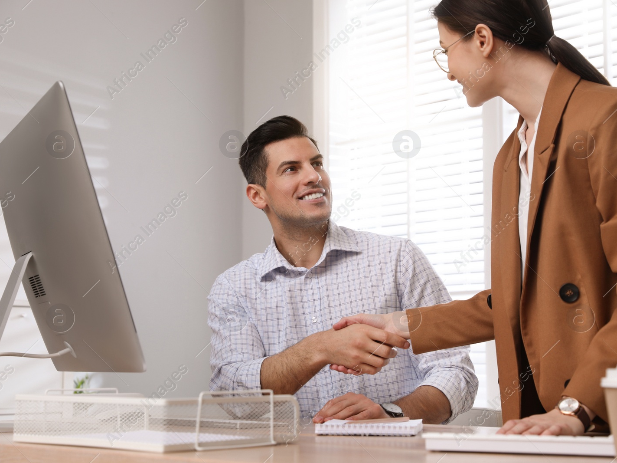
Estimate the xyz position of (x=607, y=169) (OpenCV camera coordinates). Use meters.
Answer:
(0.50, -0.10, 0.99)

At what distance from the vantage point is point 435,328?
1337mm

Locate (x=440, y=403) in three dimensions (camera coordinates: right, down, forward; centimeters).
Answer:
(36, 47, 165)

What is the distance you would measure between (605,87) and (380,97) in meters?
2.43

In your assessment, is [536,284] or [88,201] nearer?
[88,201]

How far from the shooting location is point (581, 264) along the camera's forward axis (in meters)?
1.06

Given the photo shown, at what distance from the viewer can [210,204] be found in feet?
11.9

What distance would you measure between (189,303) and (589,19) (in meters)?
2.53

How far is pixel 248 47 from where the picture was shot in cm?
397

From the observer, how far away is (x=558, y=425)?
769mm

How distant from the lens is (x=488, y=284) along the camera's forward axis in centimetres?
293

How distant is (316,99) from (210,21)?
33.4 inches

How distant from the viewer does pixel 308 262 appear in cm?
211

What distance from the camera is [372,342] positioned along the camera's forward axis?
147 cm

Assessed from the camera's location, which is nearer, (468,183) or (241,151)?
(241,151)

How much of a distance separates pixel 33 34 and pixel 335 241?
6.06 ft

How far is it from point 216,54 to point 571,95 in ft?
9.86

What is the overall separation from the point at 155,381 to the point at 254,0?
97.5 inches

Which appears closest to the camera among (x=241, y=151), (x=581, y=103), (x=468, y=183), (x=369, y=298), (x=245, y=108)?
(x=581, y=103)

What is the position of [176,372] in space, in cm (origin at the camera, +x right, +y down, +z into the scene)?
(-72, 77, 331)

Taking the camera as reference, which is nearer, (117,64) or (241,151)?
(241,151)

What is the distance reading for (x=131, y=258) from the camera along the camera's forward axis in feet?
10.3

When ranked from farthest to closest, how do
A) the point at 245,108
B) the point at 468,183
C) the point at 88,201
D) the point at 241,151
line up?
the point at 245,108 → the point at 468,183 → the point at 241,151 → the point at 88,201
